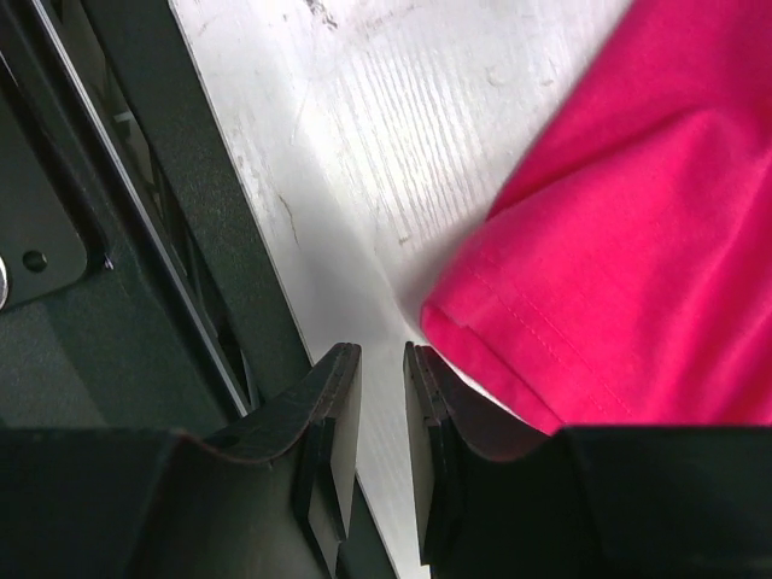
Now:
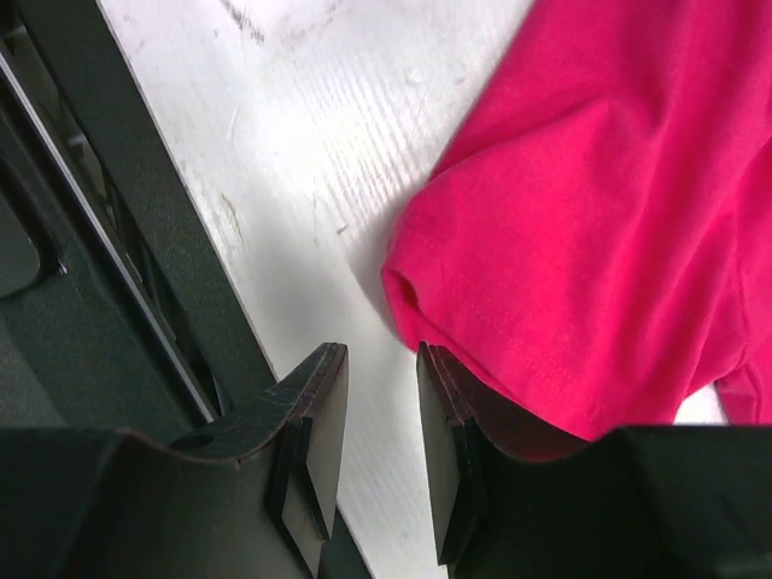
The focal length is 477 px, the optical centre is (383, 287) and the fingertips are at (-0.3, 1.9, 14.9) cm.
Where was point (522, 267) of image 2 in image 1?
[592, 293]
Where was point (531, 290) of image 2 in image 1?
[598, 318]
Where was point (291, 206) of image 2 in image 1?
[351, 212]
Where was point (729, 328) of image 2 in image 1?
out of view
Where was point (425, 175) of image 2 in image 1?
[499, 185]
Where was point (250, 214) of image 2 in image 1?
[307, 218]
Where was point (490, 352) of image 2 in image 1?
[547, 380]
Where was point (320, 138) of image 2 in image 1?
[389, 139]
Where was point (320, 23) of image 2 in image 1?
[399, 10]
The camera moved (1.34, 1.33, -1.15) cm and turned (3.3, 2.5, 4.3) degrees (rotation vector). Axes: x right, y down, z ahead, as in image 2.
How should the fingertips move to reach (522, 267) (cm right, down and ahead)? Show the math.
In image 1: (592, 293)
Lens distortion: small
Without the rotation = (592, 293) rotated by (-3.3, -2.5, -4.3) degrees = (569, 305)
Parallax in x = 569 - 522 = 47 px
Pixels from centre = 569 - 383 = 186 px
Depth = (focal length * move right - pixels from centre * move ahead) / parallax = (477 * 1.34 - 186 * (-1.15)) / 47 = (639.18 - (-213.9)) / 47 = 853.08 / 47 = 18.2 cm
Right of the camera = (x - centre x) * depth / focal length = (522 - 383) * 18.2 / 477 = 5.3 cm
Down from the camera = (y - centre y) * depth / focal length = (267 - 287) * 18.2 / 477 = -0.8 cm
From the fingertips = (right, down, depth) - fingertips = (5.3, -0.8, 18.2) - (-0.3, 1.9, 14.9) = (5.6, -2.7, 3.3) cm
Between the fingers? no
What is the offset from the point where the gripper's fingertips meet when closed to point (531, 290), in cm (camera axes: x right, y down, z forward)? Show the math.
In image 1: (598, 318)
Lens distortion: small
Without the rotation = (598, 318) rotated by (-3.3, -2.5, -4.3) degrees = (577, 330)
Parallax in x = 577 - 531 = 46 px
Pixels from centre = 577 - 383 = 194 px
Depth = (focal length * move right - pixels from centre * move ahead) / parallax = (477 * 1.34 - 194 * (-1.15)) / 46 = (639.18 - (-223.1)) / 46 = 862.28 / 46 = 18.7 cm
Right of the camera = (x - centre x) * depth / focal length = (531 - 383) * 18.7 / 477 = 5.8 cm
Down from the camera = (y - centre y) * depth / focal length = (290 - 287) * 18.7 / 477 = 0.1 cm
From the fingertips = (right, down, depth) - fingertips = (5.8, 0.1, 18.7) - (-0.3, 1.9, 14.9) = (6.1, -1.8, 3.8) cm
Between the fingers? no
